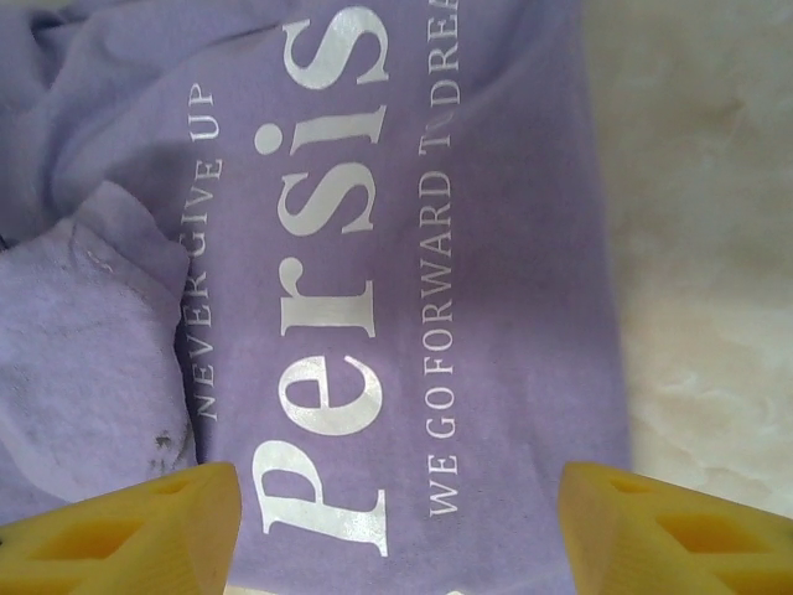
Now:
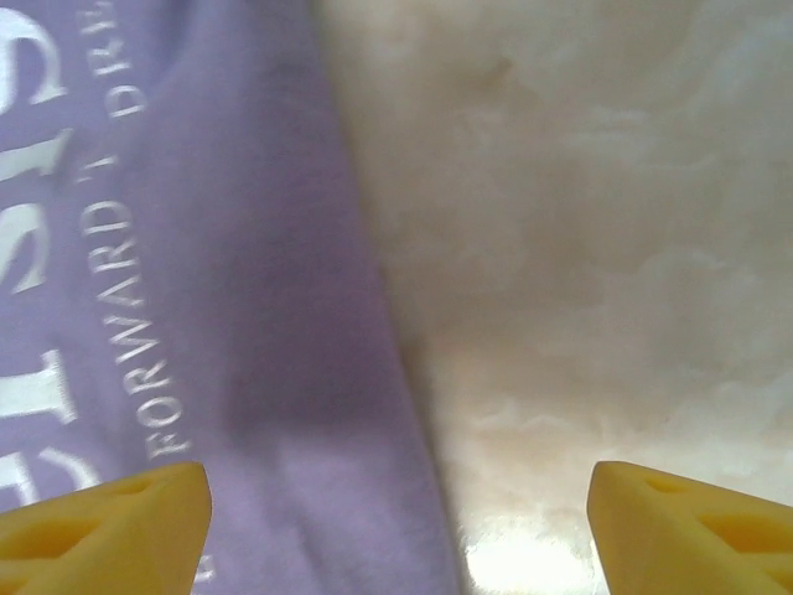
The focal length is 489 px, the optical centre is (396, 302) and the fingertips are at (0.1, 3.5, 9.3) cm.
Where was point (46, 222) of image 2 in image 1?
[373, 180]
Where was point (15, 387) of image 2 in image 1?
[334, 305]
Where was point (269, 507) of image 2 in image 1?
[510, 426]
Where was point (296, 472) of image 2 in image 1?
[536, 403]
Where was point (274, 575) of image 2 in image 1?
[508, 477]
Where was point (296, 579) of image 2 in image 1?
[525, 483]
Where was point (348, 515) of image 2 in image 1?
[572, 441]
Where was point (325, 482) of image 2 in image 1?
[557, 414]
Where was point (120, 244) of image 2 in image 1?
[442, 206]
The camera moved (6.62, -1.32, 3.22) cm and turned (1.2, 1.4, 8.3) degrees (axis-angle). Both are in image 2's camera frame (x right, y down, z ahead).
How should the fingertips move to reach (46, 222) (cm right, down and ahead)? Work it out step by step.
In image 1: (373, 180)
Lens distortion: small
Without the rotation = (373, 180) rotated by (-1.2, -1.4, -8.3) degrees = (345, 196)
Disparity in x = 345 − 46 = 299 px
Pixels from centre = 345 − 396 = -51 px
Depth = (focal length × move right − pixels from centre × move ahead) / disparity = (489 × 6.62 − (-51) × 3.22) / 299 = (3237.18 − (-164.22)) / 299 = 3401.4 / 299 = 11.4 cm
Right of the camera = (x − centre x) × depth / focal length = (46 − 396) × 11.4 / 489 = -8.2 cm
Down from the camera = (y − centre y) × depth / focal length = (222 − 302) × 11.4 / 489 = -1.9 cm
Offset = (right, down, depth) − fingertips = (-8.2, -1.9, 11.4) − (0.1, 3.5, 9.3) = (-8.3, -5.4, 2.1) cm
Is that point where the fingertips would close? no
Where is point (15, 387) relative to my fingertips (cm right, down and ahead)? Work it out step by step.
In image 1: (334, 305)
Lens distortion: small
Without the rotation = (334, 305) rotated by (-1.2, -1.4, -8.3) degrees = (324, 325)
Disparity in x = 324 − 15 = 309 px
Pixels from centre = 324 − 396 = -72 px
Depth = (focal length × move right − pixels from centre × move ahead) / disparity = (489 × 6.62 − (-72) × 3.22) / 309 = (3237.18 − (-231.84)) / 309 = 3469.02 / 309 = 11.2 cm
Right of the camera ≈ -8.9 cm
Down from the camera ≈ 2.0 cm
Offset = (right, down, depth) − fingertips = (-8.9, 2.0, 11.2) − (0.1, 3.5, 9.3) = (-9.0, -1.5, 1.9) cm
Is that point where the fingertips would close? no
